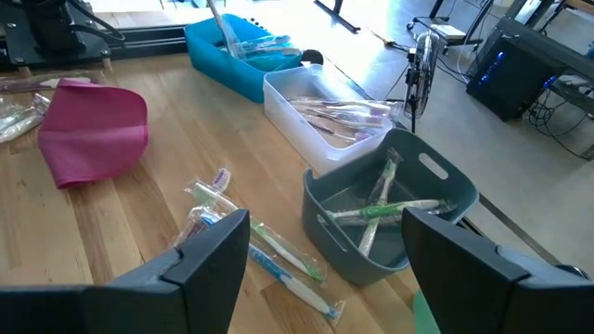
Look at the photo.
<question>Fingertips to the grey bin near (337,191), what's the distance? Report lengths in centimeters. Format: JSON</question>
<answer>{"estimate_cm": 30.5}</answer>
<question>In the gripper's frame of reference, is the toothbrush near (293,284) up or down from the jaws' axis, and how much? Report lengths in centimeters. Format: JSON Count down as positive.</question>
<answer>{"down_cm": 17.0}</answer>
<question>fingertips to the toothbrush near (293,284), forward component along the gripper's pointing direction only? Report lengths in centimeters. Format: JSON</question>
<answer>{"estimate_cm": 15.5}</answer>
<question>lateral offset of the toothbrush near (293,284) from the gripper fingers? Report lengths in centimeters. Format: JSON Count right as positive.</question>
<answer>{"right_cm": -2.1}</answer>
